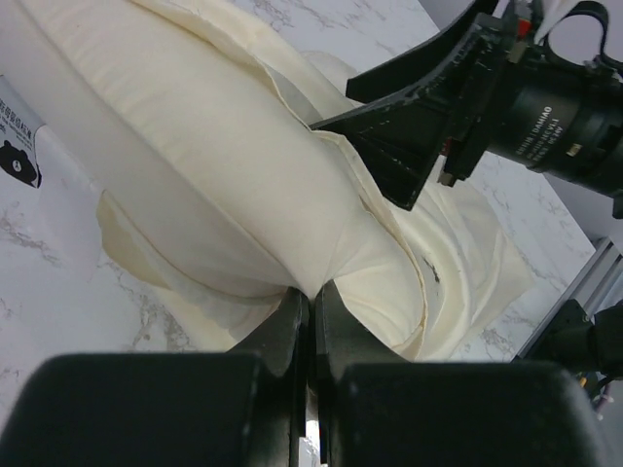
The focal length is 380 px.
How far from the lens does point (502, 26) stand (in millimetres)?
162

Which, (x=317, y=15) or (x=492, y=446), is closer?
(x=492, y=446)

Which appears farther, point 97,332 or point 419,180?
point 97,332

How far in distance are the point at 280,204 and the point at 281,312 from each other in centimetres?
7.2

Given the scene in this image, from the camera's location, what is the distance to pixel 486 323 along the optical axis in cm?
53.0

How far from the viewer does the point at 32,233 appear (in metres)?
0.355

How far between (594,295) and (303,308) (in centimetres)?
74.5

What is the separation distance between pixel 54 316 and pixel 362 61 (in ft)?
1.812

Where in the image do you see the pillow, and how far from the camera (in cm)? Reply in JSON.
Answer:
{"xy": [195, 146], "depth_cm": 17.5}

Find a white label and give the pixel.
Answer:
(19, 146)

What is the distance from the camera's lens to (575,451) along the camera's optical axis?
29mm

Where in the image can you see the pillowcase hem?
[428,292]

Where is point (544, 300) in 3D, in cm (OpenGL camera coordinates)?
(36.6, -10.5, -60.9)

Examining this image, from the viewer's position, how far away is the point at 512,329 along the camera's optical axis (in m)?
0.559

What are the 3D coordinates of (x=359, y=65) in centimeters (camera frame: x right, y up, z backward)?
(6.9, 27.6, -61.7)

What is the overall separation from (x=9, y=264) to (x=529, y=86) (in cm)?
42.6

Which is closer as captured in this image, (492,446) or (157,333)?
(492,446)

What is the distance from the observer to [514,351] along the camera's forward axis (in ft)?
1.795

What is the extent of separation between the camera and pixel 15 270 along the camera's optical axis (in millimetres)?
340

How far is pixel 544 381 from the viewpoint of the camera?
0.106ft
